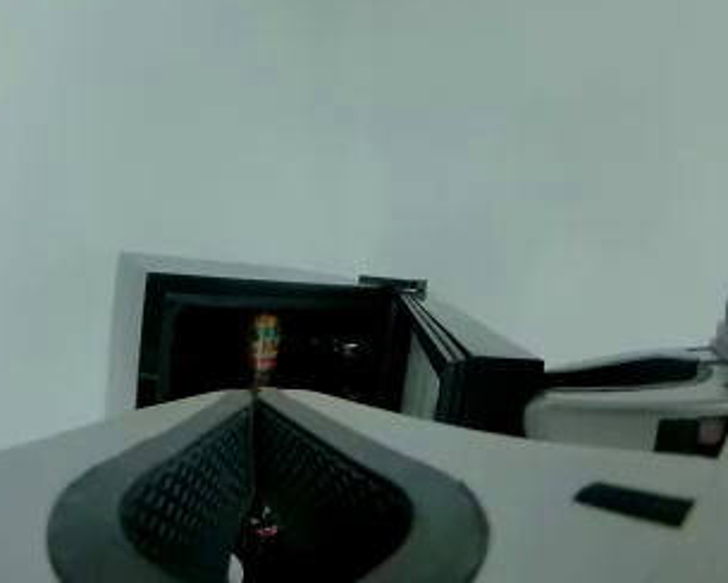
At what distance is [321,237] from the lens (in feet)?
3.383

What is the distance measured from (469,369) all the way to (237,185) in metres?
0.758

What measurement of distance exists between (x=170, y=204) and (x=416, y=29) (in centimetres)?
81.6

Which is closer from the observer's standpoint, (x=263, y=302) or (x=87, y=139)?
(x=263, y=302)

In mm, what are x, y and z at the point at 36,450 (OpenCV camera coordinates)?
(-72, 44, 62)

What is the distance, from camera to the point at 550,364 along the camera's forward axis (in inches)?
31.28

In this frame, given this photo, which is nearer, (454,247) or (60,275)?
(60,275)

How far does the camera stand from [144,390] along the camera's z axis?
0.332 metres

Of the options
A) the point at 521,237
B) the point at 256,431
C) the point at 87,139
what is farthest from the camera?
the point at 521,237

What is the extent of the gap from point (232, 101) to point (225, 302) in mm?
599

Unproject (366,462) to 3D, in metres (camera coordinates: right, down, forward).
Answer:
(0.002, 0.038, 0.082)

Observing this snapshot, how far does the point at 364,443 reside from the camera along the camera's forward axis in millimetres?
92

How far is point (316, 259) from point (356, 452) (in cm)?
96.9

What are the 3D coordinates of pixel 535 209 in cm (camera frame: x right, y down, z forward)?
(37.8, -16.2, 78.7)

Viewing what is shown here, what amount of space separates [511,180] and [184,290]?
736 mm

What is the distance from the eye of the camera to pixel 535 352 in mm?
809

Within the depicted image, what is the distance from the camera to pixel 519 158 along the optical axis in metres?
0.792

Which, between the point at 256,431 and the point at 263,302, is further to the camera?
the point at 263,302

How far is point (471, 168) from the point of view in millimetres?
848

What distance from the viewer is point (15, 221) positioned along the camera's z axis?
0.411m

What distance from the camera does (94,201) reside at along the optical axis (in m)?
0.521

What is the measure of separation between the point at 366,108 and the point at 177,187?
58.7cm

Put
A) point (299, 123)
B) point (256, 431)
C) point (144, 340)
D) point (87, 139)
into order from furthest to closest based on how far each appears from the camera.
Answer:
point (299, 123) → point (87, 139) → point (144, 340) → point (256, 431)
